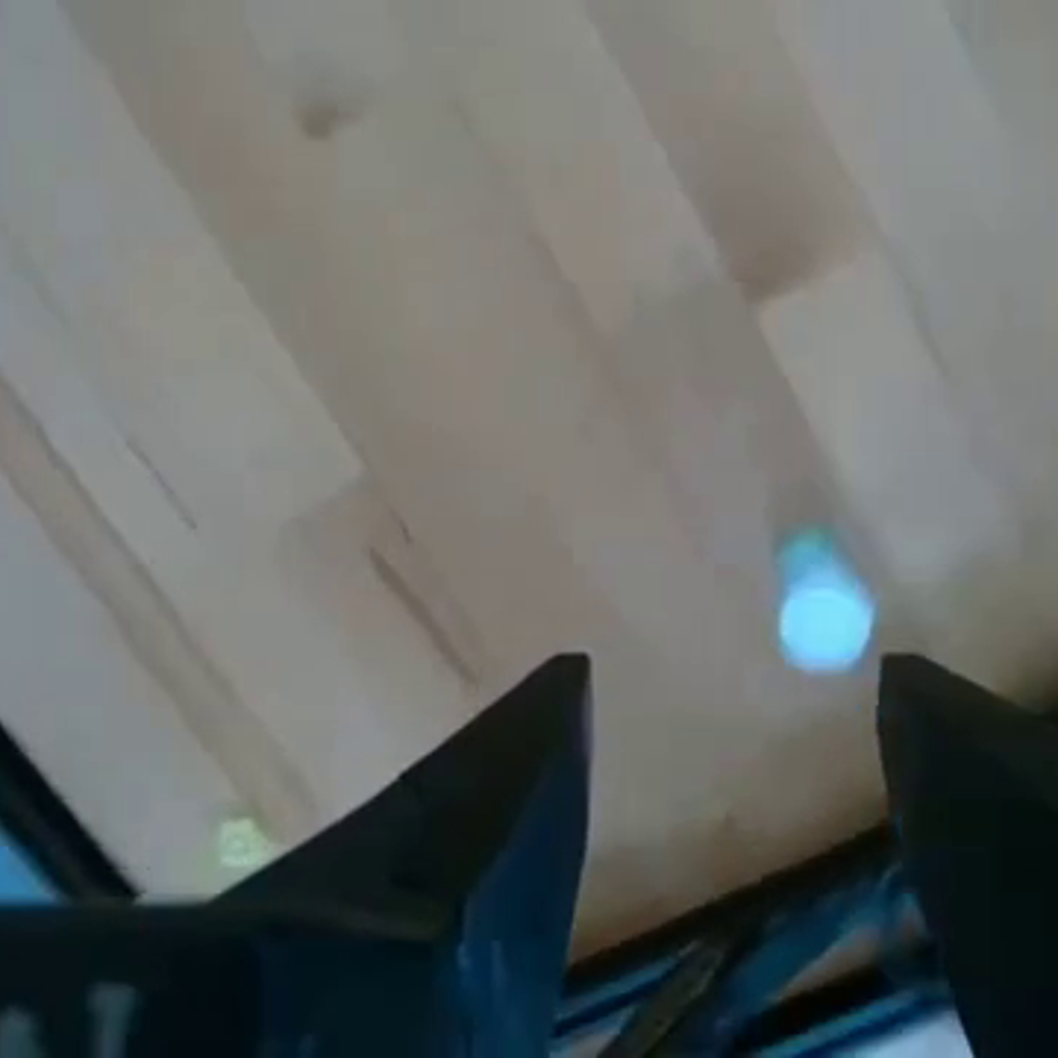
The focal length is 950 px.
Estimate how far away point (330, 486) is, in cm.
35.0
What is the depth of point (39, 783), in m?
0.401
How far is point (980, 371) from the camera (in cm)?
32.2
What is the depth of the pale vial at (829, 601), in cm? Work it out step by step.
Actual size ≈ 2.7 cm
Opposite edges: (780, 601), (871, 601)
Apparent size = 871 - 780 = 91 px
Depth = focal length · actual size / apparent size = 950 · 2.7 / 91 = 28.2 cm
